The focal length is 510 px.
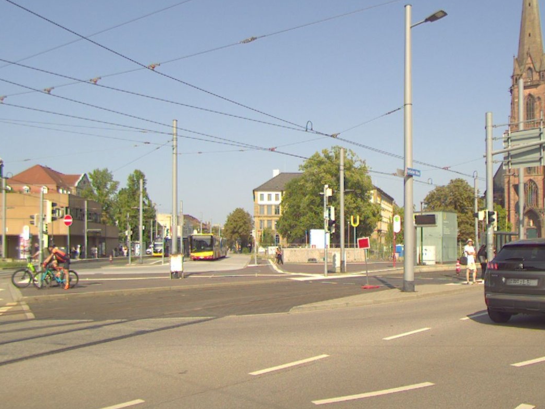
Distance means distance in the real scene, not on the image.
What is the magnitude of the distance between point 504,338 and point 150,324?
22.3 ft

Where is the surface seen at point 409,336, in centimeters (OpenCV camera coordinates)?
(237, 218, 859)

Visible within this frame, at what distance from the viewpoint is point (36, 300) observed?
1552cm

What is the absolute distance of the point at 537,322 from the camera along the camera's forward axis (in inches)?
376

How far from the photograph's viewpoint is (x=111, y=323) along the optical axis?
36.0ft

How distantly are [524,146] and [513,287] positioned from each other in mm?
14279

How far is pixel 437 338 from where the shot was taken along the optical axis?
327 inches

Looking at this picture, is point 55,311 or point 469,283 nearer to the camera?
point 469,283

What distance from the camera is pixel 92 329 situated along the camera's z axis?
1015 centimetres

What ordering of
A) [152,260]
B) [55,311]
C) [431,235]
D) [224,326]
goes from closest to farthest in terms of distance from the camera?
[224,326]
[55,311]
[431,235]
[152,260]

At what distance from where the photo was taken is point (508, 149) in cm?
2122

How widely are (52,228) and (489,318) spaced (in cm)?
6020

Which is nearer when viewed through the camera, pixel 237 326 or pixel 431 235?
pixel 237 326

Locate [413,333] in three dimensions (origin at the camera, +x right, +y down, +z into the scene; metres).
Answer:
(2.47, 2.18, 8.77)

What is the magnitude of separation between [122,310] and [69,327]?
2.85 meters

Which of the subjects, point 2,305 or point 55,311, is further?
point 2,305

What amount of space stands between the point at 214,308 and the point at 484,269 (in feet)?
23.1

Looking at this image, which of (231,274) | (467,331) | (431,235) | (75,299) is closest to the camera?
(467,331)

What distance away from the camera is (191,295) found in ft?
54.5

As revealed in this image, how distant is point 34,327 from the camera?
10441 millimetres

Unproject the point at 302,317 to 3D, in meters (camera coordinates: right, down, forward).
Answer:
(0.67, 2.43, 11.30)

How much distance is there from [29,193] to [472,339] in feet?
205

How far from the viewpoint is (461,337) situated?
8321 mm
